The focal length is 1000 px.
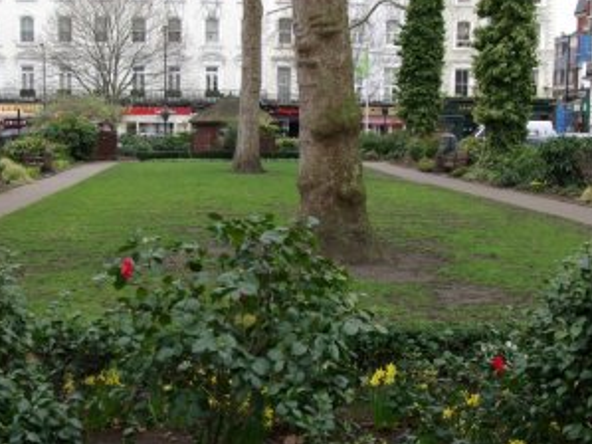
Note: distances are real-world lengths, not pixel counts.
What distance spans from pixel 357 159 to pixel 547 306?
23.9ft

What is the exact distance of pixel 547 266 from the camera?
11.8 meters

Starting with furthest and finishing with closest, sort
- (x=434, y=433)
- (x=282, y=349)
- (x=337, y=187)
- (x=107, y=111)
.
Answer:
(x=107, y=111)
(x=337, y=187)
(x=434, y=433)
(x=282, y=349)

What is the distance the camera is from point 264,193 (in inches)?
911

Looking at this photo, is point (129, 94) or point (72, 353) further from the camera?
point (129, 94)

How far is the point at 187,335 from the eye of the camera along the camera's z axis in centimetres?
398

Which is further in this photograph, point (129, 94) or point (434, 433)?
point (129, 94)

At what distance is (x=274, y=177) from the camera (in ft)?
98.5

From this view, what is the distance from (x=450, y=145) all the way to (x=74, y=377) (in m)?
30.6

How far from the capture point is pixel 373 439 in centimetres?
459

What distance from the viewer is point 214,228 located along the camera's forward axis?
4.43 meters

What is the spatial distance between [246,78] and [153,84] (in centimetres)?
4405

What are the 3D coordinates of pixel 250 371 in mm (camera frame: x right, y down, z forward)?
(-178, 584, 3885)

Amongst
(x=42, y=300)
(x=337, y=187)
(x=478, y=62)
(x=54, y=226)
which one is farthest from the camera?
(x=478, y=62)

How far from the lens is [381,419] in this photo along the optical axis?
5.25 m

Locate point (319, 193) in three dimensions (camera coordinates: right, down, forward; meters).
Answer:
(0.27, -0.33, 11.35)

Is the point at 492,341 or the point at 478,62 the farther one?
the point at 478,62

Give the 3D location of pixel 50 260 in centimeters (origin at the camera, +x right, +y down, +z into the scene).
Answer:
(-305, 48, 1235)

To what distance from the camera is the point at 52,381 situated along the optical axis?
5.48m

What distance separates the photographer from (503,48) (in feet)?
95.1

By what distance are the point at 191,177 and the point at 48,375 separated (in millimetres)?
25005

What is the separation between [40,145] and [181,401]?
33074mm

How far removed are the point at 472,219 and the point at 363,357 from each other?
473 inches
